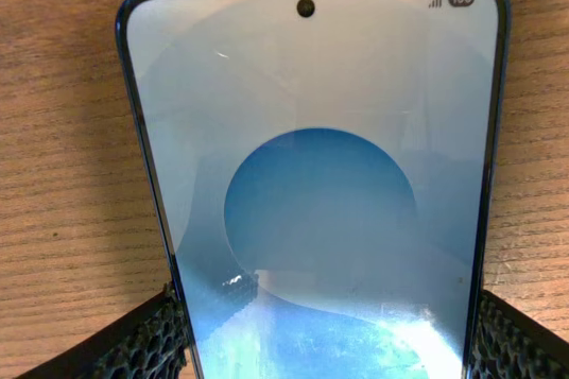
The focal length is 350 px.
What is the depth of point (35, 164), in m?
0.083
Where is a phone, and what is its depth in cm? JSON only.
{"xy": [314, 101], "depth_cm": 6.9}
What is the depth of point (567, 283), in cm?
9.3
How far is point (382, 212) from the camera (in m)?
0.077
